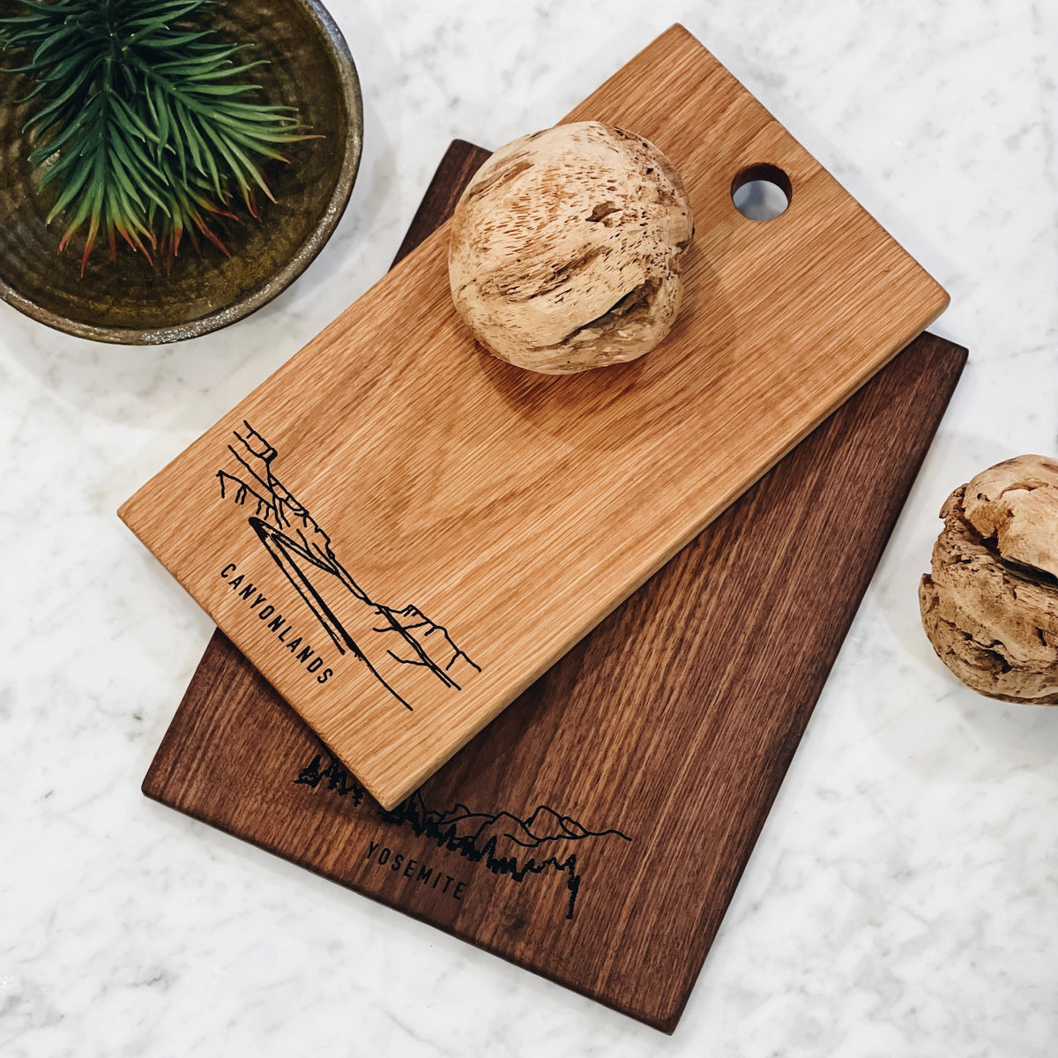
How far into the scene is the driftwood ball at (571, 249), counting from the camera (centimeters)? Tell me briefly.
That's 54.9 cm.
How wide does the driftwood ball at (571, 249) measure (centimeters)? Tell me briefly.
Looks like 9.7 cm.
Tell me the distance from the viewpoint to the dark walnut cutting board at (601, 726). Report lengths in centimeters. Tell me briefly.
The camera is 62.0 cm from the dark walnut cutting board at (601, 726).
